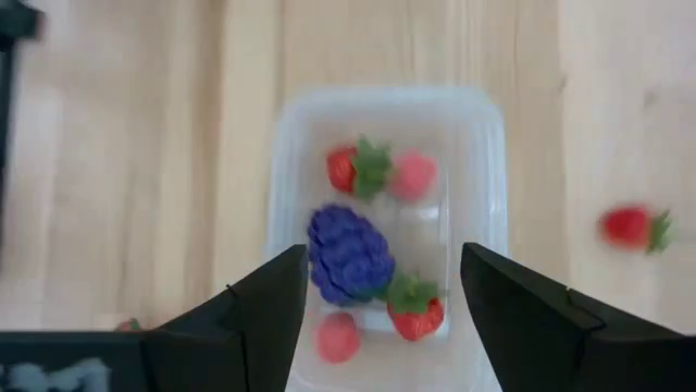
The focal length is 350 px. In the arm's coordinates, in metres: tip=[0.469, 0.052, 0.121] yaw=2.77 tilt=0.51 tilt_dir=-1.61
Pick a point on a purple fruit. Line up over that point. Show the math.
Purple fruit: pixel (350, 253)
Spot straight below the gripper: (399, 248)
Offset right in the picture ≈ -0.024 m
Offset up in the picture ≈ -0.001 m
Picture right, in the arm's axes = (cos(yaw), sin(yaw)) = (cos(2.77), sin(2.77)) = (-0.932, 0.363)
Picture up, in the arm's axes = (-sin(yaw), cos(yaw)) = (-0.363, -0.932)
Move = offset right × picture right + offset up × picture up = -0.024 × (-0.932, 0.363) + (-0.001) × (-0.363, -0.932) = (0.023, -0.008) m
Goal = tip + move = (0.469, 0.052) + (0.023, -0.008) = (0.492, 0.044) m
Distance to move = √(0.023² + (-0.008)²) = 0.024 m
Lined up to begin with (within 0.02 m)? 0.024 ≥ 0.02, so no
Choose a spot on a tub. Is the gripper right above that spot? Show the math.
Tub: pixel (285, 163)
Spot straight below the gripper: (399, 248)
Offset right in the picture ≈ -0.079 m
Offset up in the picture ≈ 0.058 m
Picture right, in the arm's axes = (cos(yaw), sin(yaw)) = (cos(2.77), sin(2.77)) = (-0.932, 0.363)
Picture up, in the arm's axes = (-sin(yaw), cos(yaw)) = (-0.363, -0.932)
Move = offset right × picture right + offset up × picture up = -0.079 × (-0.932, 0.363) + 0.058 × (-0.363, -0.932) = (0.053, -0.083) m
Goal = tip + move = (0.469, 0.052) + (0.053, -0.083) = (0.522, -0.031) m
Distance to move = √(0.053² + (-0.083)²) = 0.098 m
Lined up (within 0.02 m)? 0.098 ≥ 0.02, so no
